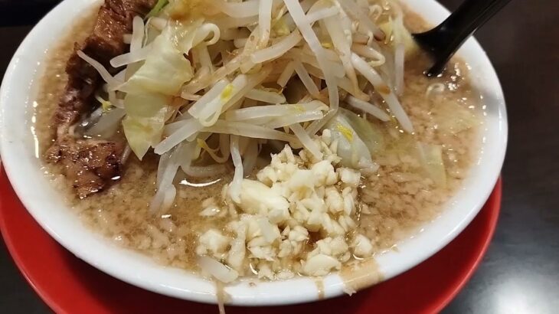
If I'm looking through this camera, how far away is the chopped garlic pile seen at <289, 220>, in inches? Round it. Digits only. 12
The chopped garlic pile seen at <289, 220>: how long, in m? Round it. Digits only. 0.07
